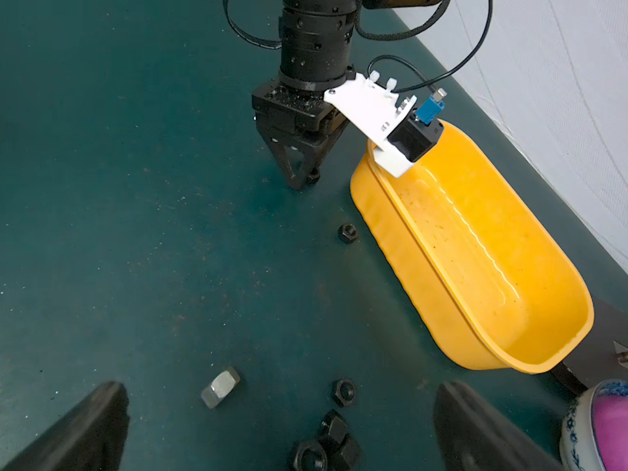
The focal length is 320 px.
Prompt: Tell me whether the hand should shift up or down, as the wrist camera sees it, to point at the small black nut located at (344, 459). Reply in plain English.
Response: Going by the hand-eye camera, the hand must shift toward the small black nut located at (344, 459) down.

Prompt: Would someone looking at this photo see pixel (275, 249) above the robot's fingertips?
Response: Yep.

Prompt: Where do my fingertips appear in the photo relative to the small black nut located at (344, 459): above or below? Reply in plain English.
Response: In the photo, the fingertips are above the small black nut located at (344, 459).

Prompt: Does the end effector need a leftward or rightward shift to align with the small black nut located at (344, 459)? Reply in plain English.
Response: For alignment with the small black nut located at (344, 459), the direction of travel is right.

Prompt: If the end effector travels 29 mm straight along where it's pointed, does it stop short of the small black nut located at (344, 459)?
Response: Yep

